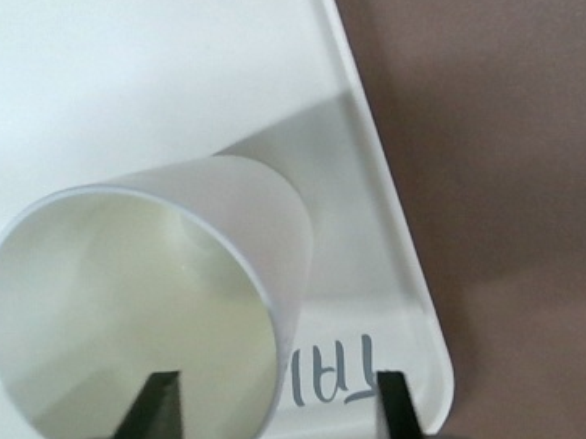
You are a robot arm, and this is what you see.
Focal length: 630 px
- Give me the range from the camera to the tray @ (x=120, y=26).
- Maybe 0.212 meters.
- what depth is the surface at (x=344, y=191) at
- 0.210 meters or so.
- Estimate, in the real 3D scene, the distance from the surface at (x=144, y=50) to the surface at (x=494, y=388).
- Somewhere around 0.169 meters.
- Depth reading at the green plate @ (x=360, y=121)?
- I can't see the green plate here.
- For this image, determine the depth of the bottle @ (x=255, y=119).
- I can't answer that: there isn't a bottle in the photo.
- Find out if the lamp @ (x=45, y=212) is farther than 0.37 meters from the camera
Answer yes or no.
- I don't see any lamp in this image.
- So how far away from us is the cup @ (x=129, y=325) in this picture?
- Around 0.199 meters.
